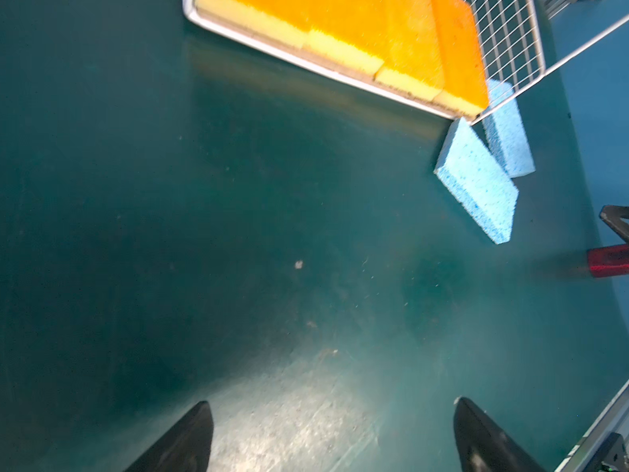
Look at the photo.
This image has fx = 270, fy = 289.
Would the orange sponge at x=464, y=94 be cut away before the middle if you cropped the photo bit by bit from its right side? yes
Poking the light blue sponge at x=470, y=171 so it moves away from the image's vertical centre line: left or right side? left
Which side, right or left, should the arm veer to deliberately nudge the orange sponge at x=464, y=94? right
